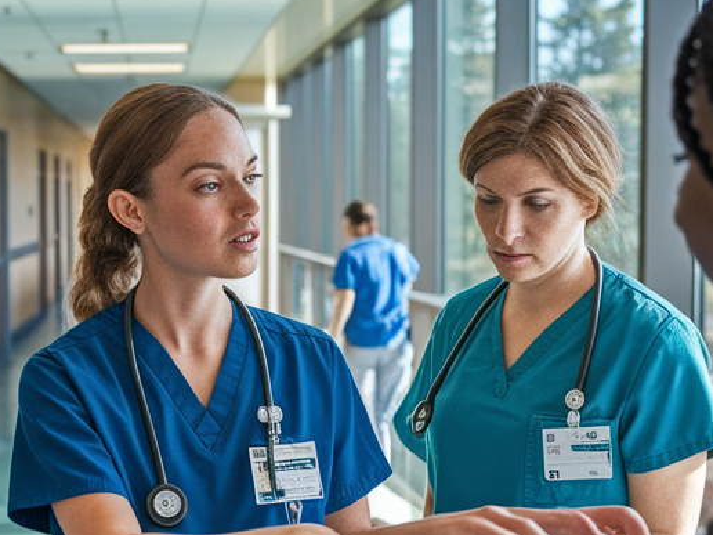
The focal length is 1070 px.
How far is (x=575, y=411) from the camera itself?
5.63 feet

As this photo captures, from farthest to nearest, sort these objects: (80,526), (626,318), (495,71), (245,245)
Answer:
(495,71), (626,318), (245,245), (80,526)

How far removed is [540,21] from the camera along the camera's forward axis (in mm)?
5327

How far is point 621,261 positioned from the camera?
435 cm

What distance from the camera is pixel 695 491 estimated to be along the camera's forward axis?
1754 mm

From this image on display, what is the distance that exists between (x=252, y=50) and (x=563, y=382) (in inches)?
382

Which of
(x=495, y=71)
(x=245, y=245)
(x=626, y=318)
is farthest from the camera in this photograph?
(x=495, y=71)

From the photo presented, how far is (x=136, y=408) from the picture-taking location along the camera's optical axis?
54.3 inches

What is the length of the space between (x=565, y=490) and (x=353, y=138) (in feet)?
28.3

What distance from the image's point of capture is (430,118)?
273 inches

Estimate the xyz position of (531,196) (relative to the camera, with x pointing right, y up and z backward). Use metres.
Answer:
(0.28, 0.11, -1.85)

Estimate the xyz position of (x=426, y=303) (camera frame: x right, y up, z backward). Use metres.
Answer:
(0.40, -0.22, -6.46)

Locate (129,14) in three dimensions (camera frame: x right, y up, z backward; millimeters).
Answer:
(-1769, 1963, -8257)

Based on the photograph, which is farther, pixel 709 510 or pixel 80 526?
pixel 709 510

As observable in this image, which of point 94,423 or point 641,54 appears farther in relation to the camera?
point 641,54

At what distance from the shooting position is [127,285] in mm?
1652

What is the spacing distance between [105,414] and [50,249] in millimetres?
16315

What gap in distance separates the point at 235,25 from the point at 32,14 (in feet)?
5.83

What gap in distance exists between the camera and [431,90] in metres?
6.95

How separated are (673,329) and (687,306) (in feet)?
7.42

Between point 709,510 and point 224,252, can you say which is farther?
point 709,510

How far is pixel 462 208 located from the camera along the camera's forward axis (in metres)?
6.74

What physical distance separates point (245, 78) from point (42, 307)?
4598 mm
